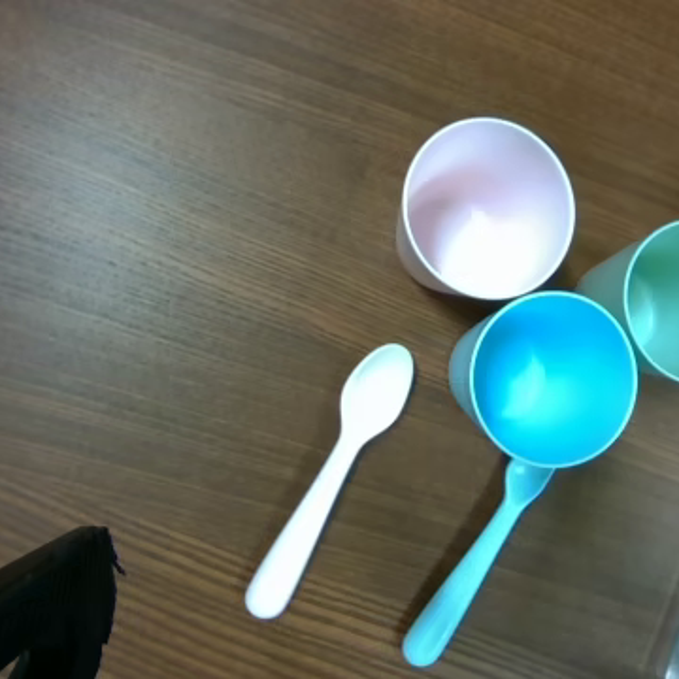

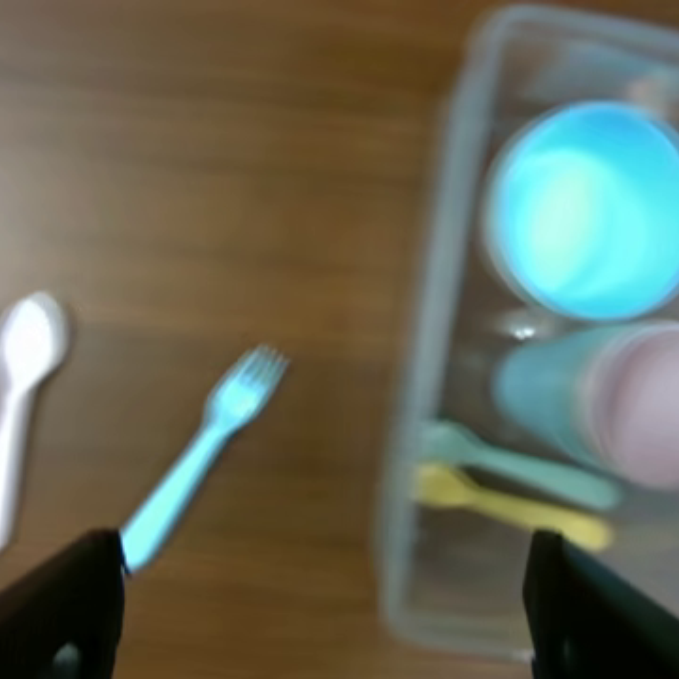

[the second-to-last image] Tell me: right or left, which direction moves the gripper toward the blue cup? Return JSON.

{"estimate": "right"}

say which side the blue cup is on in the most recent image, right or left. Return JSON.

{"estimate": "right"}

